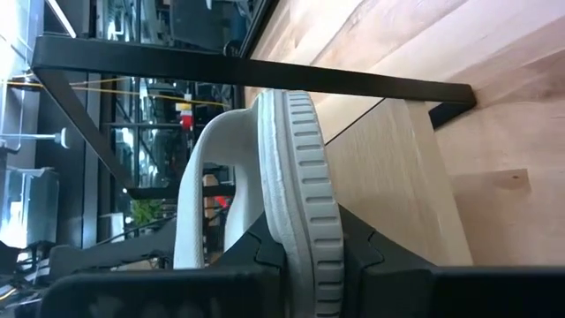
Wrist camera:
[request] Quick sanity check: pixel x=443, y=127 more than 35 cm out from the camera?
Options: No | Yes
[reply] No
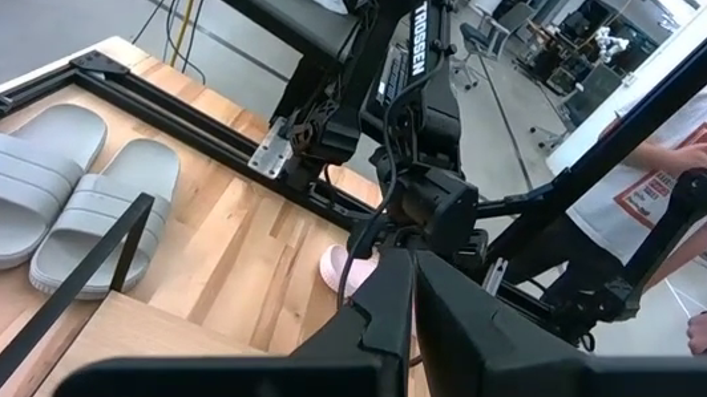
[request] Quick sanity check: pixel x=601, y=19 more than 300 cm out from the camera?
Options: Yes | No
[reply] Yes
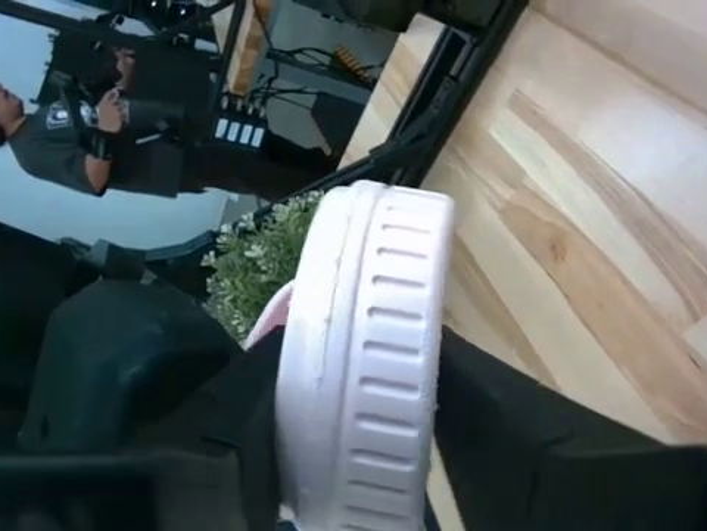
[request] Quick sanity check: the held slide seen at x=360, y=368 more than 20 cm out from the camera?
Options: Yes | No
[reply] No
